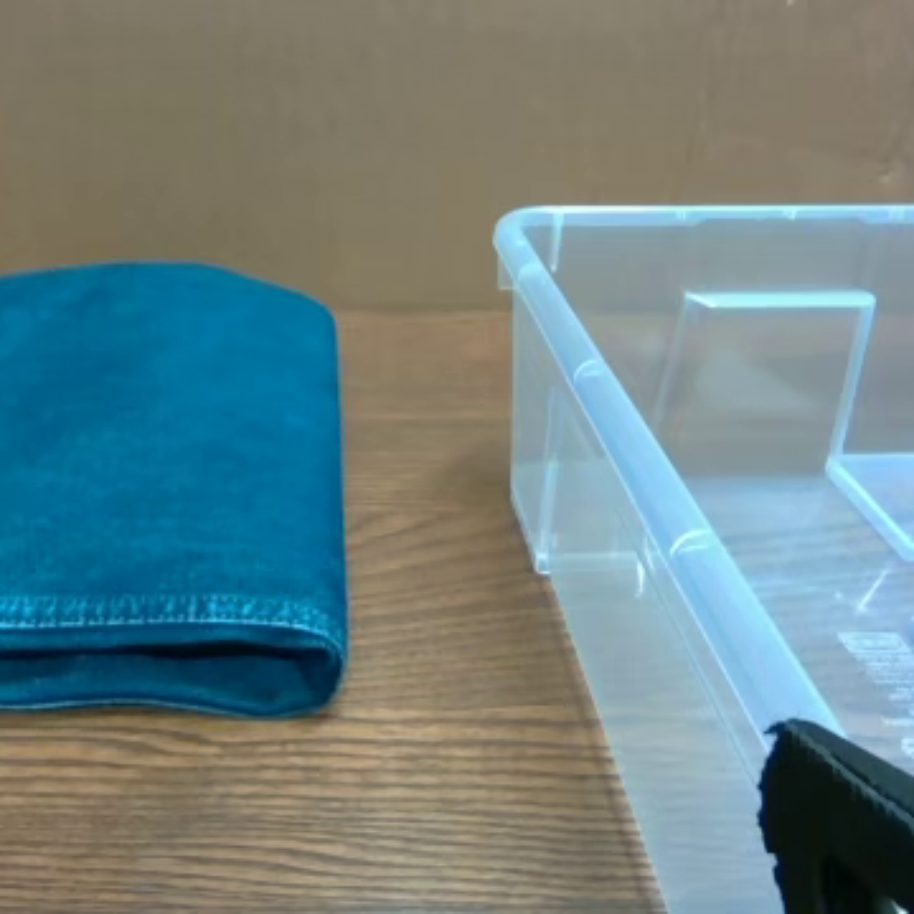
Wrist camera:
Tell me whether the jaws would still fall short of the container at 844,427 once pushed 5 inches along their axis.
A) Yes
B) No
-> A)
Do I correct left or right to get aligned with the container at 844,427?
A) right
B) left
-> A)
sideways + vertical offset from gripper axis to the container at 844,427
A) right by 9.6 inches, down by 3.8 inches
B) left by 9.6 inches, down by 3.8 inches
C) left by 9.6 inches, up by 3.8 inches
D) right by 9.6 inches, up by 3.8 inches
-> A)
